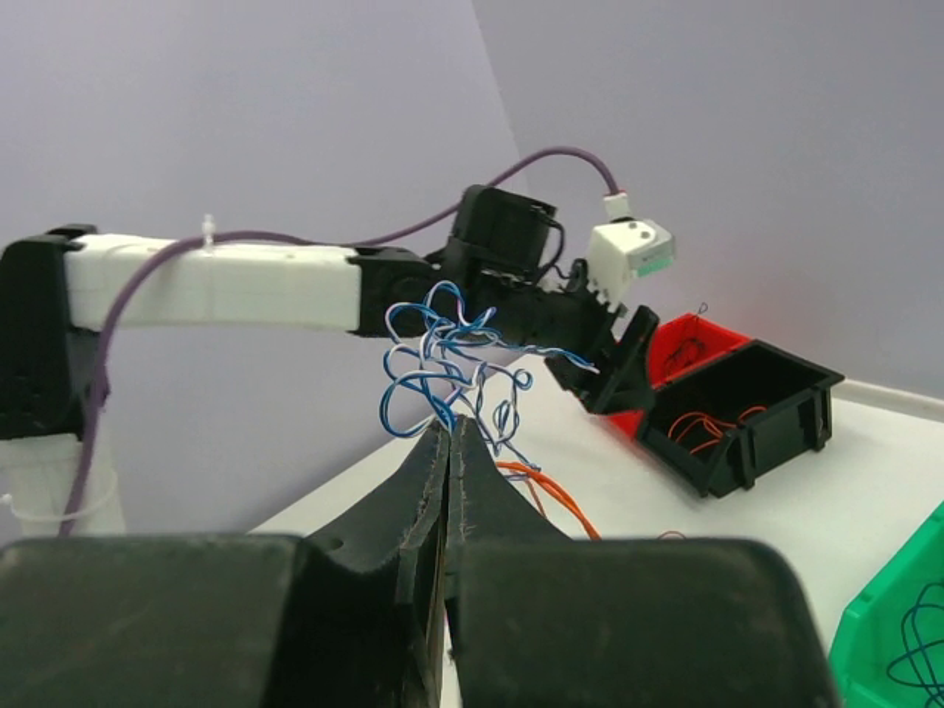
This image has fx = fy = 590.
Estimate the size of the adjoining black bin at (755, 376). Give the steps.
Real size ≈ 18.6 cm
Opposite edges: (662, 460), (828, 370)
Size in the image = √((828 - 662)² + (460 - 370)²) = 189 px
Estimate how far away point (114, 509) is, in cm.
42.5
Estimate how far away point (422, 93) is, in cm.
83.5
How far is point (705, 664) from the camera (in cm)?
3.0
